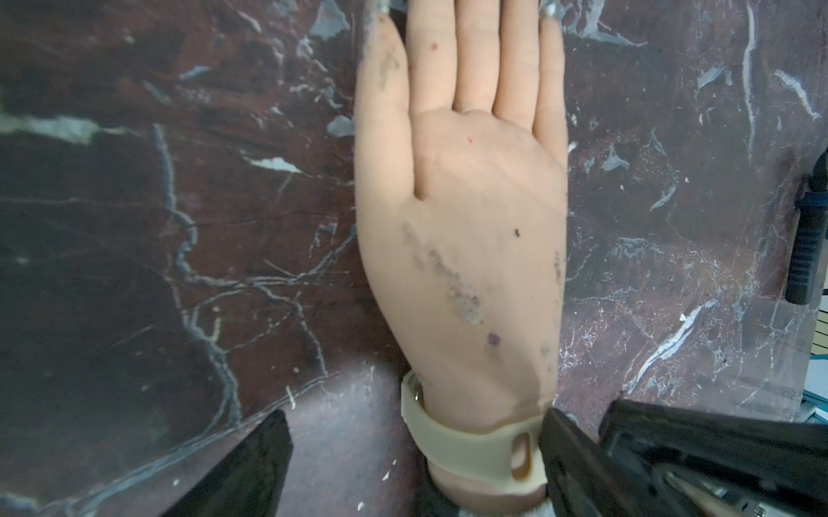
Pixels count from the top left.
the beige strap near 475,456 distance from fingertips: 2.3cm
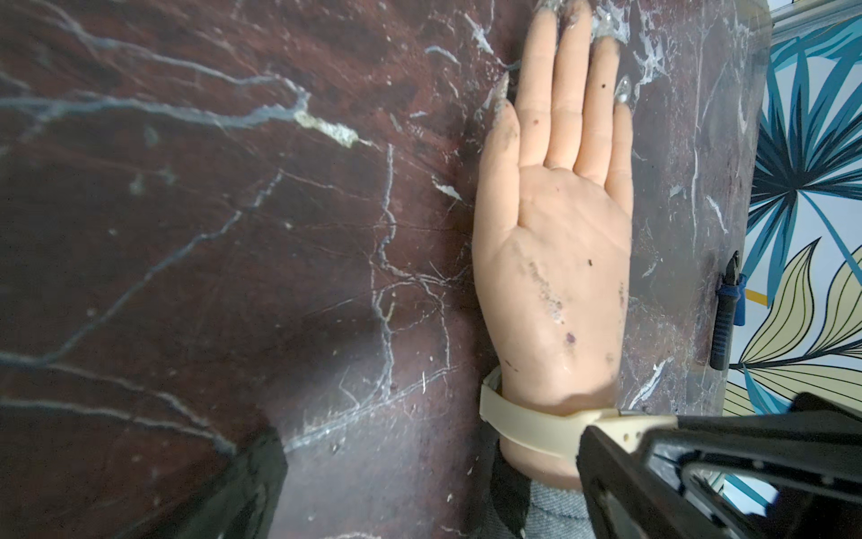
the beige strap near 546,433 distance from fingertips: 5.4cm
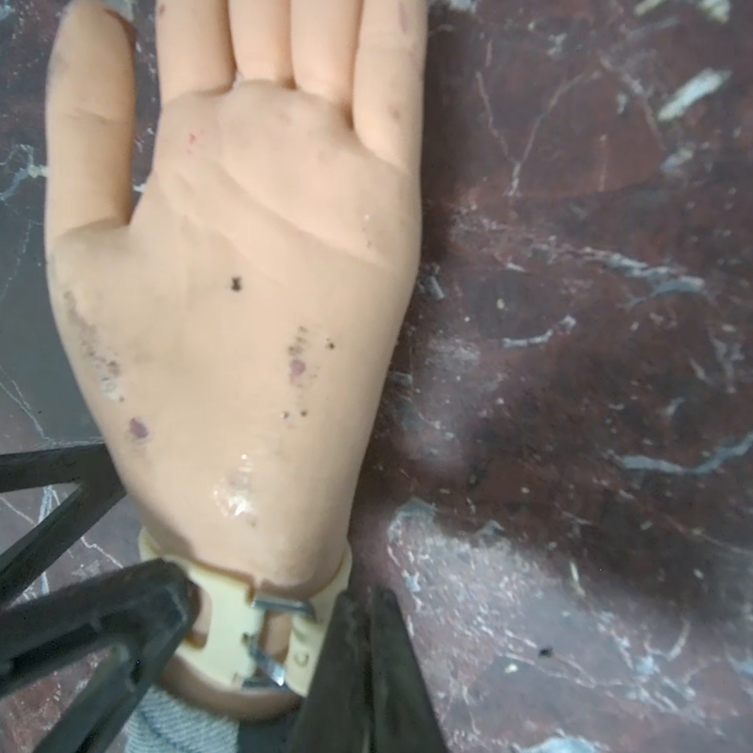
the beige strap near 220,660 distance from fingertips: 3.3cm
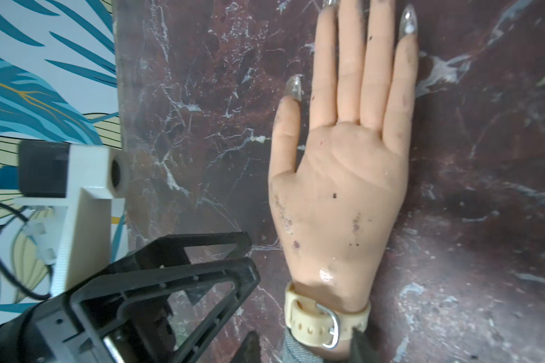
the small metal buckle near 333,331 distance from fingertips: 3.7cm
